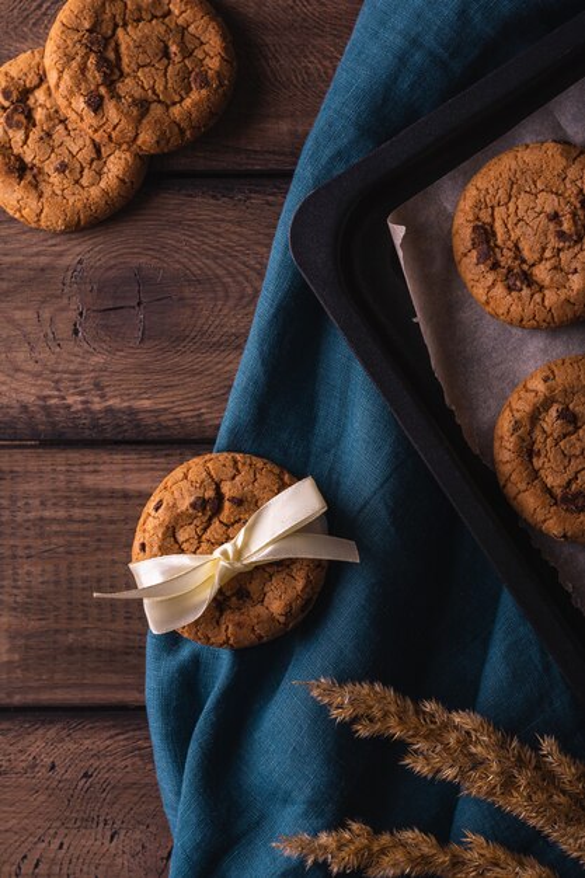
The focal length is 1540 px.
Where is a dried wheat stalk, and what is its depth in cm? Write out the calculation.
Position in the image: (410, 856)
Edges: (275, 845), (553, 873)
Apparent size = √((553 − 275)² + (873 − 845)²) = 279 px
True size ≈ 9.7 cm
Depth = focal length × true size ÷ apparent size = 1540 × 9.7 ÷ 279 = 53.5 cm
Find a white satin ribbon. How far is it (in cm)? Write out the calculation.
Position in the image: (232, 558)
Edges: (94, 595), (324, 511)
Apparent size = √((324 − 94)² + (595 − 511)²) = 245 px
True size ≈ 9.4 cm
Depth = focal length × true size ÷ apparent size = 1540 × 9.4 ÷ 245 = 59.1 cm
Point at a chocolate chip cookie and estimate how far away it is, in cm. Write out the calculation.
Position in the image: (216, 522)
Edges: (184, 463), (275, 636)
Apparent size = √((275 − 184)² + (636 − 463)²) = 195 px
True size ≈ 7.7 cm
Depth = focal length × true size ÷ apparent size = 1540 × 7.7 ÷ 195 = 60.8 cm
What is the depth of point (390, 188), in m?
0.56
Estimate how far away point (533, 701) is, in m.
0.60
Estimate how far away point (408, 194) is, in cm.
56.8
